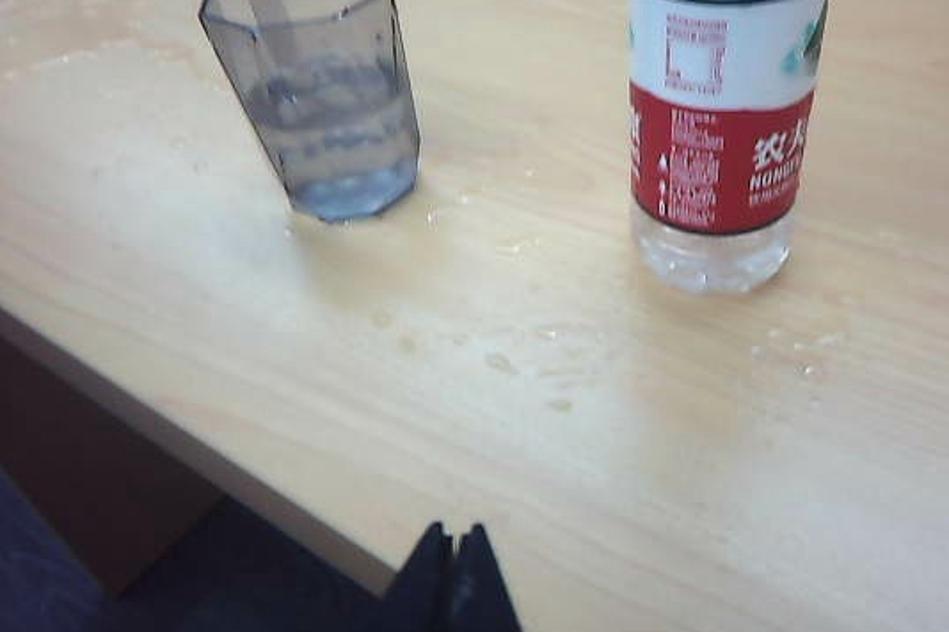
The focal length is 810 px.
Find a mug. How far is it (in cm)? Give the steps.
Location: (315, 86)
Edge pixels: (238, 100), (408, 71)
Size in the image = √((408 − 238)² + (100 − 71)²) = 172 px
Real size ≈ 7.3 cm
Depth = focal length × real size / size in the image = 810 × 7.3 / 172 = 34.4 cm
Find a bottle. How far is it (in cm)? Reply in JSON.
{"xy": [729, 70], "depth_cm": 24.4}
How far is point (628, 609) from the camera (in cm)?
22.7
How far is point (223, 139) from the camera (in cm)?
44.4
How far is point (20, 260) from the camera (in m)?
0.374
